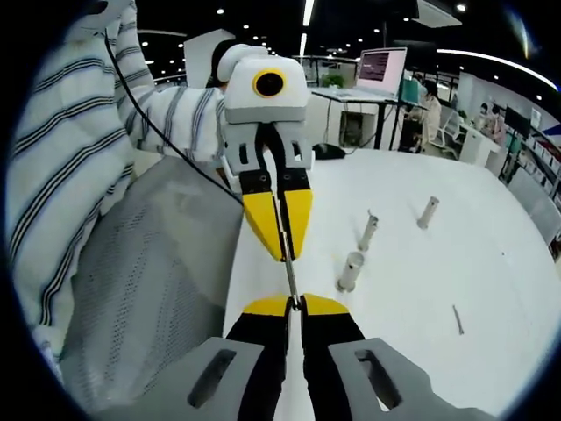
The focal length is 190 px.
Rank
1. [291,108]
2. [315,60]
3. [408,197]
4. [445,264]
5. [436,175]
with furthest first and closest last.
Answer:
1. [315,60]
2. [436,175]
3. [408,197]
4. [445,264]
5. [291,108]

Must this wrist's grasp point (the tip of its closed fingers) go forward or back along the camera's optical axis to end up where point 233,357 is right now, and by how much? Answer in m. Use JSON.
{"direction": "back", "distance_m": 0.077}

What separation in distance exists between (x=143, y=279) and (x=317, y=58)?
18.266 feet

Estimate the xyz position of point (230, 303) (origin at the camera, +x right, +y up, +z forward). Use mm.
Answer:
(-77, -116, 211)

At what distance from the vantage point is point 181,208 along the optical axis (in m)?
0.238

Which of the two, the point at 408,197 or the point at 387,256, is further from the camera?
the point at 408,197

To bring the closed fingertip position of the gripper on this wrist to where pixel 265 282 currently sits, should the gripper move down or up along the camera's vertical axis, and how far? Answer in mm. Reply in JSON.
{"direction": "down", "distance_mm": 31}

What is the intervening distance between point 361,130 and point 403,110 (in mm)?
643

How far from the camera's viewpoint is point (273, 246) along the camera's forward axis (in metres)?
0.119

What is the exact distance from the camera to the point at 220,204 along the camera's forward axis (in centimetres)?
30.8

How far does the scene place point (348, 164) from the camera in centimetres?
47.8

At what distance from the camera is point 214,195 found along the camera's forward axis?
0.303 metres

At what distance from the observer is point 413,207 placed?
0.336m

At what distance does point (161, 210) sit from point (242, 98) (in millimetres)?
179

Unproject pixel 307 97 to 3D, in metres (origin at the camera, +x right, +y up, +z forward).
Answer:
(0.016, 0.105, 0.145)

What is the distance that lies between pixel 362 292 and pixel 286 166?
0.187 metres

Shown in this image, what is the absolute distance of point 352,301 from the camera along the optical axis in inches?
8.18

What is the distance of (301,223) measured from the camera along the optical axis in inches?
5.04

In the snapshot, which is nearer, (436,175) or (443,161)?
(436,175)

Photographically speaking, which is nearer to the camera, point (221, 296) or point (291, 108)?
point (291, 108)

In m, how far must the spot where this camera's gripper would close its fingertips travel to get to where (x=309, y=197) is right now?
0.075

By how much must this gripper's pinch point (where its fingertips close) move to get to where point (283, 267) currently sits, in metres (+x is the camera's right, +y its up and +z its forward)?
(-0.013, -0.013, 0.128)

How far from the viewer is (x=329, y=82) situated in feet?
8.849

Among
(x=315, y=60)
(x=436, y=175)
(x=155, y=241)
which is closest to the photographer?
(x=155, y=241)

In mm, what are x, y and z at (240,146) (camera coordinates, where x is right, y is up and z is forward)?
(-42, 57, 146)

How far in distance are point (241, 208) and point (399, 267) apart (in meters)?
0.298

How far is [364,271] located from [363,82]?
2.886 ft
